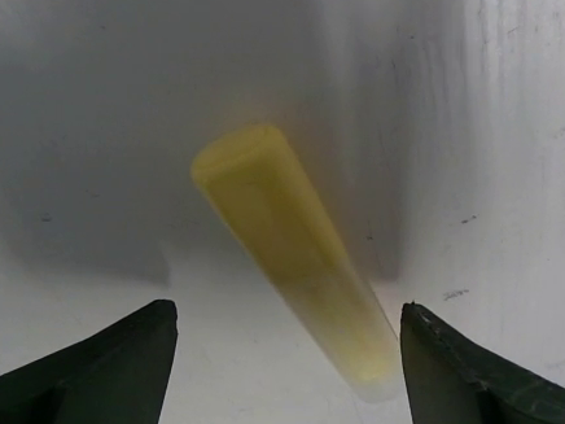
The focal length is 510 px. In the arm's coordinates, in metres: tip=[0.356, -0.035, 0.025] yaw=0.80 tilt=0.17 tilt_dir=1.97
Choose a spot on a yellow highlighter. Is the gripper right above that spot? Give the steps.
Yellow highlighter: at (249, 173)
Where the gripper would land: (285, 310)
Gap right in the image ≈ -0.006 m
Gap up in the image ≈ 0.050 m
Image right, in the arm's axes = (cos(yaw), sin(yaw)) = (cos(0.80), sin(0.80)) = (0.697, 0.717)
Image up, in the arm's axes = (-sin(yaw), cos(yaw)) = (-0.717, 0.697)
Move = gap right · image right + gap up · image up = -0.006 · (0.697, 0.717) + 0.050 · (-0.717, 0.697) = (-0.040, 0.031) m
Goal = tip + move = (0.356, -0.035) + (-0.040, 0.031) = (0.316, -0.004) m
Length of the move = √((-0.040)² + 0.031²) = 0.051 m
Lined up (within 0.02 m)? 0.051 ≥ 0.02, so no
